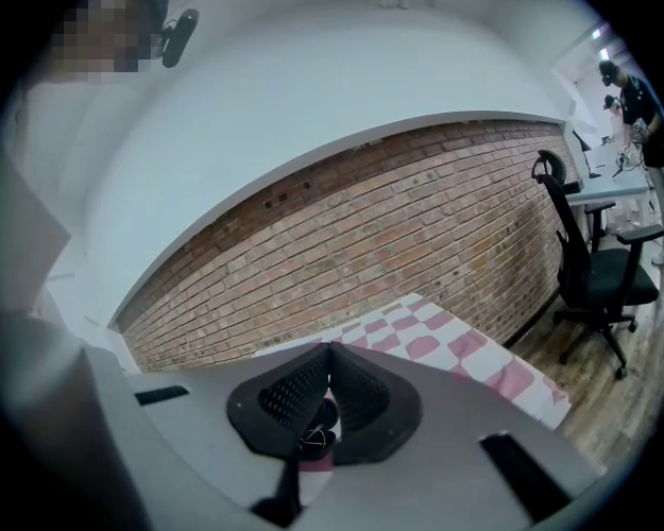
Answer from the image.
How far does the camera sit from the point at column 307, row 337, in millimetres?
704 mm.
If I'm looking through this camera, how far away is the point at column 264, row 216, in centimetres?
67.1 cm.
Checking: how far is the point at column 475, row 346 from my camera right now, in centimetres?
25.2 cm.
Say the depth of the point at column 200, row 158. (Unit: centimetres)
52.2 cm.
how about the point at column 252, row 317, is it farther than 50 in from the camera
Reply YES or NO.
NO.
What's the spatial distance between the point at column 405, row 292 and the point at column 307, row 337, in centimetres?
48.7 cm.
